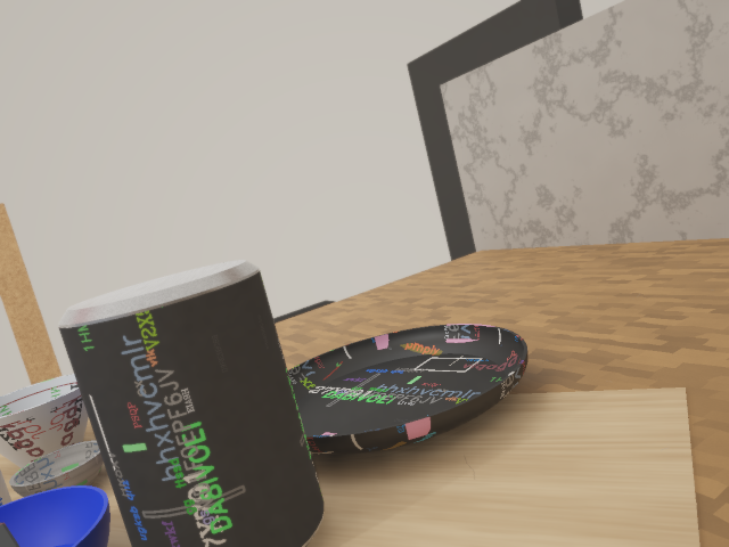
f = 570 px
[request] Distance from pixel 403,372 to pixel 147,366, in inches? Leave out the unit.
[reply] 8.4
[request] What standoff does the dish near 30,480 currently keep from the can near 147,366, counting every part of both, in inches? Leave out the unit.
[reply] 3.8
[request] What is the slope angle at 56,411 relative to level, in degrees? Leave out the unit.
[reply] 64
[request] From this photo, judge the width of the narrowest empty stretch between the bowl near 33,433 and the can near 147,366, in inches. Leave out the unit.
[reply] 6.3
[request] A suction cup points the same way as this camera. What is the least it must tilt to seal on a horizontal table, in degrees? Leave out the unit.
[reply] 82
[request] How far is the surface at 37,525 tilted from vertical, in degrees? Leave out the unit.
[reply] 23
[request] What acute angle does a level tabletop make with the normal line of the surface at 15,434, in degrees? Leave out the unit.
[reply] 27
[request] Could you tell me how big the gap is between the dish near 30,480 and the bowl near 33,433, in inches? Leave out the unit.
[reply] 1.0
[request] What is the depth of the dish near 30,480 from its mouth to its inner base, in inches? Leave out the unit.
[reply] 0.5
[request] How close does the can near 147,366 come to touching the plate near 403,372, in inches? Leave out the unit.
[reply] 0.4
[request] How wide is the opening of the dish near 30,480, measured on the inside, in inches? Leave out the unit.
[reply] 1.8
